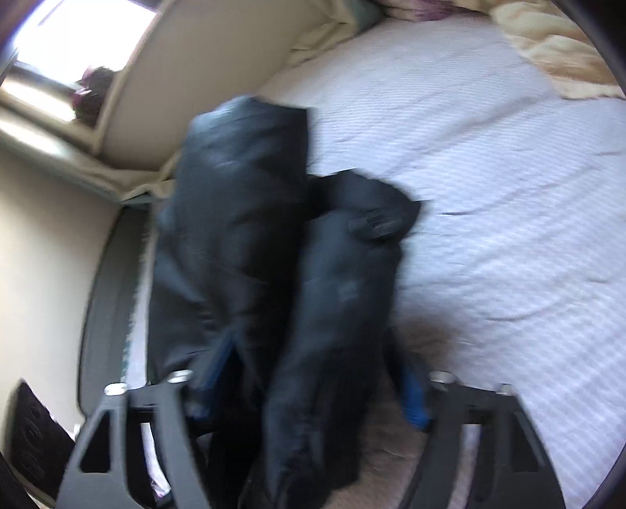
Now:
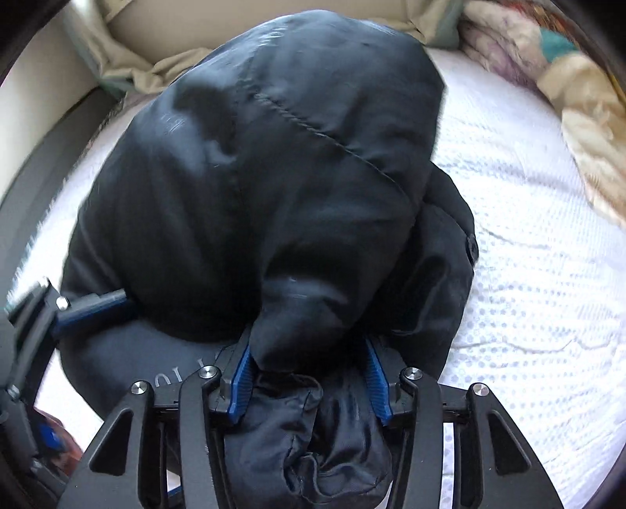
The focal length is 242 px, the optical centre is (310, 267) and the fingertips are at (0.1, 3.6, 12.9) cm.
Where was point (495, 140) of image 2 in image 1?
[440, 103]
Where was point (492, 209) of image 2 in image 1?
[451, 187]
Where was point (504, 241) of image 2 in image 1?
[472, 214]
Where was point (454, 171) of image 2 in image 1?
[404, 170]
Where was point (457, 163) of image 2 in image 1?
[407, 159]
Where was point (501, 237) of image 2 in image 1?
[467, 212]
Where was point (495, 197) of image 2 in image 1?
[452, 170]
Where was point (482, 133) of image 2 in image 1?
[426, 105]
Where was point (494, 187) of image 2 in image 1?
[450, 159]
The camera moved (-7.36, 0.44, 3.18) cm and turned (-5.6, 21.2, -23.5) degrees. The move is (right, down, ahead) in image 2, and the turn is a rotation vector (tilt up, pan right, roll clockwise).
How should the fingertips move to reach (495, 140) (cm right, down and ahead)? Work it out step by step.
Same point in image 1: (440, 103)
Lens distortion: too large to triangulate
Depth by eye: about 16.5 cm
Right of the camera: about 18.9 cm
Down from the camera: about -13.0 cm
Offset = (right, down, depth) - fingertips = (18.9, -13.0, 16.5) - (0.1, 3.6, 12.9) = (18.8, -16.6, 3.6) cm
Between the fingers? no
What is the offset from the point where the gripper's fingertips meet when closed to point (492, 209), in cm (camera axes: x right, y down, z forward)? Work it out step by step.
Same point in image 1: (451, 187)
Lens distortion: too large to triangulate
Depth by eye: about 13.6 cm
Right of the camera: about 13.4 cm
Down from the camera: about -4.2 cm
Offset = (right, down, depth) - fingertips = (13.4, -4.2, 13.6) - (0.1, 3.6, 12.9) = (13.3, -7.8, 0.7) cm
Between the fingers? no
